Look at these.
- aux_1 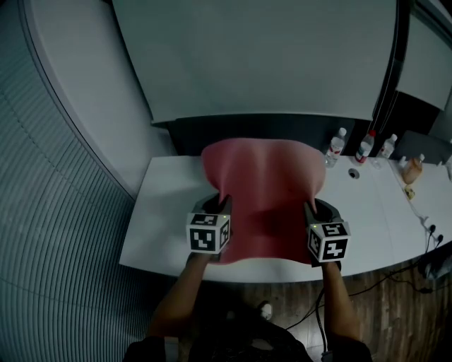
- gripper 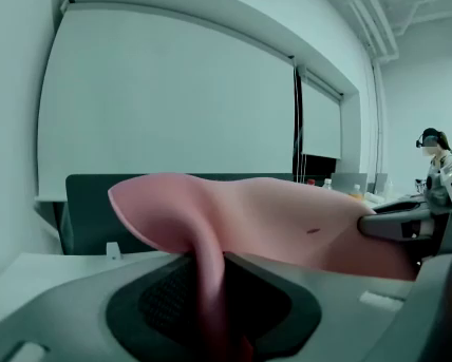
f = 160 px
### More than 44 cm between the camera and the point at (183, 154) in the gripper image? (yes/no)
Yes.

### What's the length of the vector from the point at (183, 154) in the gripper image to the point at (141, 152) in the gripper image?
About 16.5 cm, straight-line.

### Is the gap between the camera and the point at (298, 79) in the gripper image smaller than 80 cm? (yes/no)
No.

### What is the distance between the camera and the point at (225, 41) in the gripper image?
Approximately 61.4 cm.

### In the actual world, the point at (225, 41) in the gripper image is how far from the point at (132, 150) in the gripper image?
The distance is about 66.5 cm.

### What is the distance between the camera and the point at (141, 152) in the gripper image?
53.4 cm, roughly.

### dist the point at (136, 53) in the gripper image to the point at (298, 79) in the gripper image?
About 105.1 cm.

